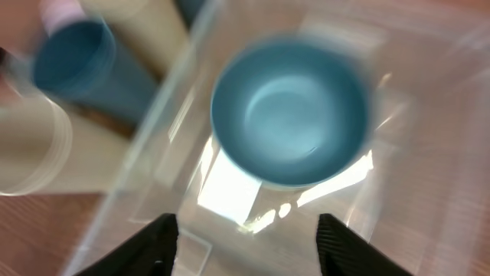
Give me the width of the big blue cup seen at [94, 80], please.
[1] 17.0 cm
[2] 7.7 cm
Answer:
2
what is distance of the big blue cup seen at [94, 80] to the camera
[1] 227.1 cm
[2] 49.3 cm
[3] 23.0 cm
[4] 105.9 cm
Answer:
3
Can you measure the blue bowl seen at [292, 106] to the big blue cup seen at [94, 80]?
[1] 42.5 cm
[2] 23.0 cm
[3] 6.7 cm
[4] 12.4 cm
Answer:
2
